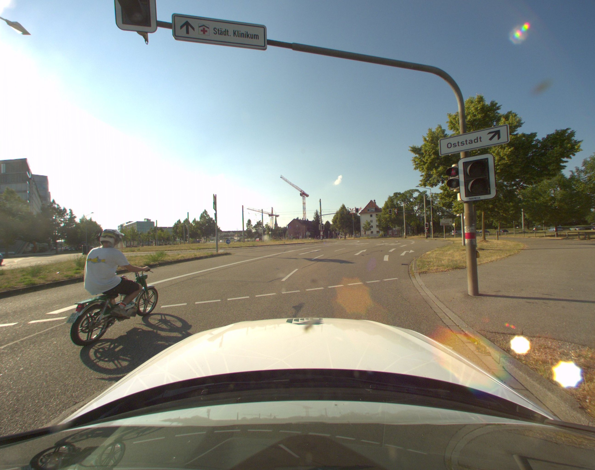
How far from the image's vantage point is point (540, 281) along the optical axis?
5.91m

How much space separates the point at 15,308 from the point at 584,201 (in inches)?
1262

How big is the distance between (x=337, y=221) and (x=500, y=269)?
6786cm

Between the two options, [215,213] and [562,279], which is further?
[215,213]

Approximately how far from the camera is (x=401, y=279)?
7296 millimetres

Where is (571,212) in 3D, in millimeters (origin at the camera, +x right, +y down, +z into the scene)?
(30686, -2377, 25301)

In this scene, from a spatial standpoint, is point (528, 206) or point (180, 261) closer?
point (180, 261)

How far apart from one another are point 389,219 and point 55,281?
59105 millimetres

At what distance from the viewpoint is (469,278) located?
22.2ft

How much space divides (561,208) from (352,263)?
104 feet

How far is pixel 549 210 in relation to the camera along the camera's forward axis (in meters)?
26.2

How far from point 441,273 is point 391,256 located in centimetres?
630

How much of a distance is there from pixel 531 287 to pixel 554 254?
326 inches

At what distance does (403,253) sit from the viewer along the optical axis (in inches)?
616

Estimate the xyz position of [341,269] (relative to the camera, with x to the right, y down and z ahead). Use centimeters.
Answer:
(169, 152, 946)

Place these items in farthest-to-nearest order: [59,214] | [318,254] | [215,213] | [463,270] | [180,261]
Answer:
[59,214] → [215,213] → [318,254] → [180,261] → [463,270]

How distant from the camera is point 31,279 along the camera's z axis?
7462mm

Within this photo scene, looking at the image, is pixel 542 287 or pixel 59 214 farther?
pixel 59 214

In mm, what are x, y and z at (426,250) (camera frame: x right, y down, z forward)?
(9935, 1285, 17700)

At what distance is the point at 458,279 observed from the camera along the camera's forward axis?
6884mm

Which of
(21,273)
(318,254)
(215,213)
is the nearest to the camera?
(21,273)

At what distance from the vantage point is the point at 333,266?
10603mm

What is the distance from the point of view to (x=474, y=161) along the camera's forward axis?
4.93 metres
